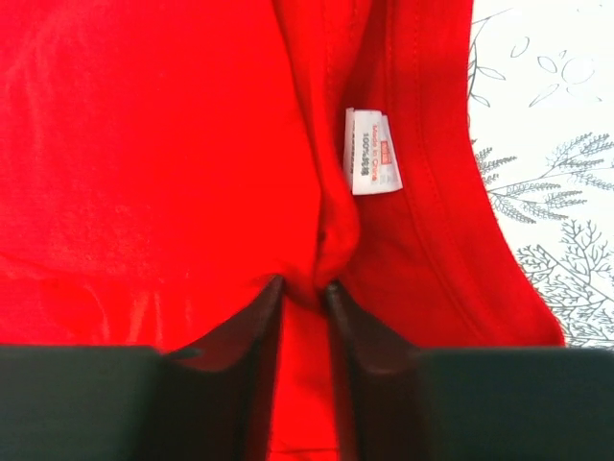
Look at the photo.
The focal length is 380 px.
For this photo, is the white label or the red t-shirt closer to the camera? The white label
